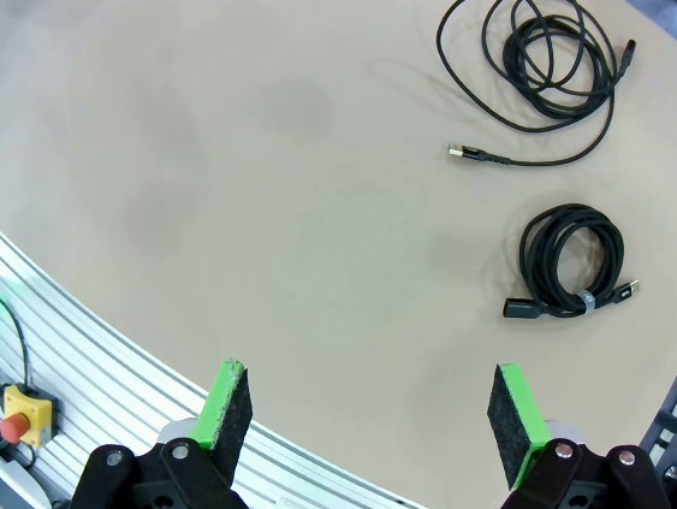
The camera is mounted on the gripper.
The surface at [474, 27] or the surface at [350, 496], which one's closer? the surface at [474, 27]
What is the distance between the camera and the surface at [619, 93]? approximately 36.8 centimeters
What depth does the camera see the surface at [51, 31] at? approximately 41.9 centimeters
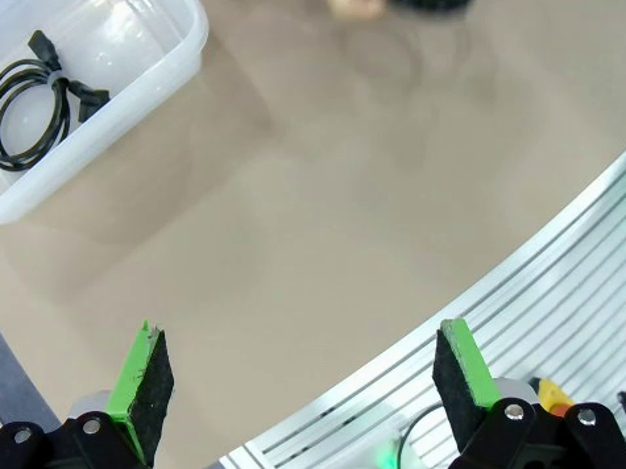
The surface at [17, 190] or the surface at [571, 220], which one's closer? the surface at [17, 190]
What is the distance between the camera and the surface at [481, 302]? approximately 65.0 centimeters
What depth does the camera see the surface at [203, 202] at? approximately 48.9 centimeters
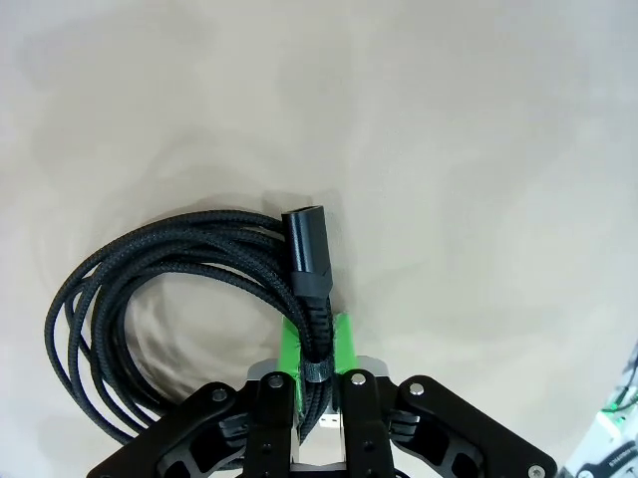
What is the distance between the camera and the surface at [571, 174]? approximately 14.1 centimeters
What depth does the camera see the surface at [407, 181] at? approximately 13.5 centimeters
